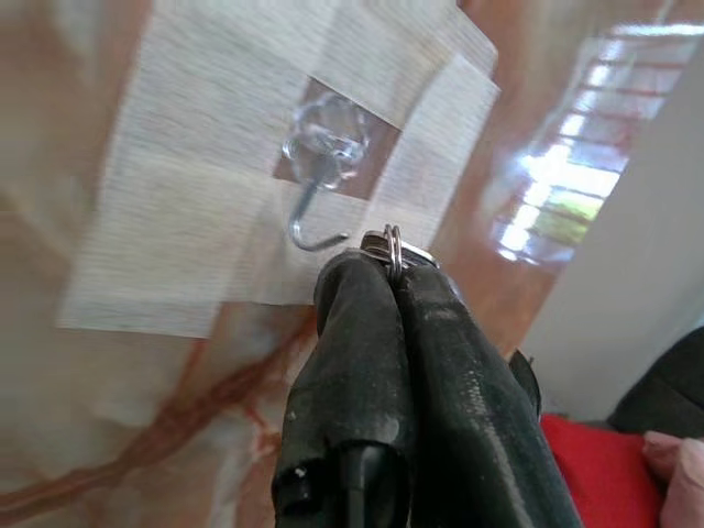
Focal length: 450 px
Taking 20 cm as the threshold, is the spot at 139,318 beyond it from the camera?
No
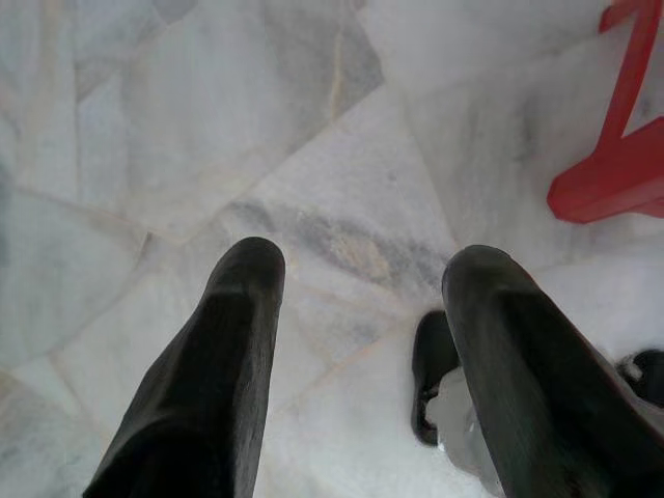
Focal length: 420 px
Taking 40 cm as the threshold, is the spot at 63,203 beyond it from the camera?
Yes
